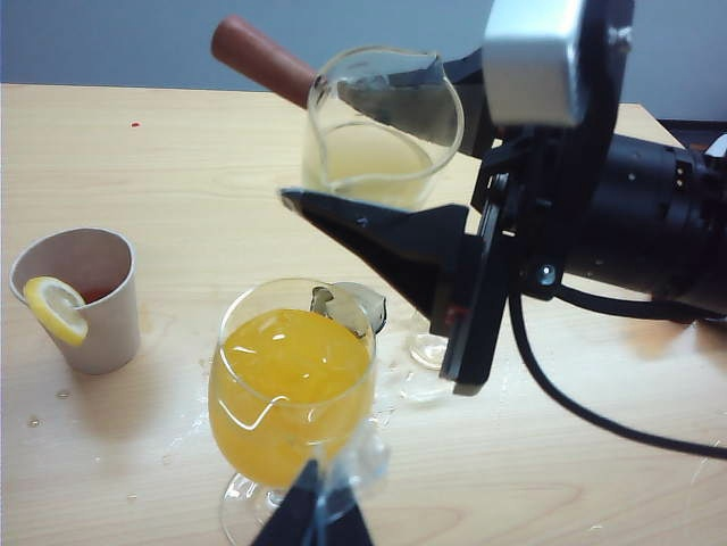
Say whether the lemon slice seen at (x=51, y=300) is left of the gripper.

Yes

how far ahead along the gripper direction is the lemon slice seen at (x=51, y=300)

Roughly 7.7 in

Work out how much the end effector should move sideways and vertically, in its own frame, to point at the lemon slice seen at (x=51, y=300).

7.2 in left, 3.3 in down

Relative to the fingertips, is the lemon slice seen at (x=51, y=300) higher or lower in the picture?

Higher

